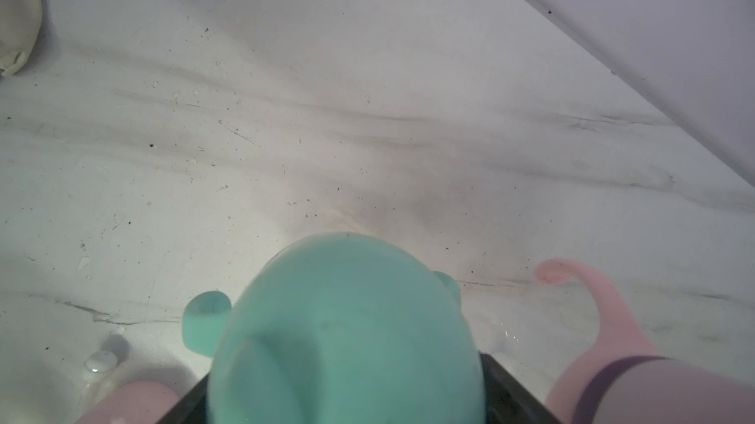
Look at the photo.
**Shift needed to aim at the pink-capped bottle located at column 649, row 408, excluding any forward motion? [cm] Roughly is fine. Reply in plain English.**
To aim the arm at the pink-capped bottle located at column 649, row 408, jog it 9 centimeters right and 0 centimeters down.

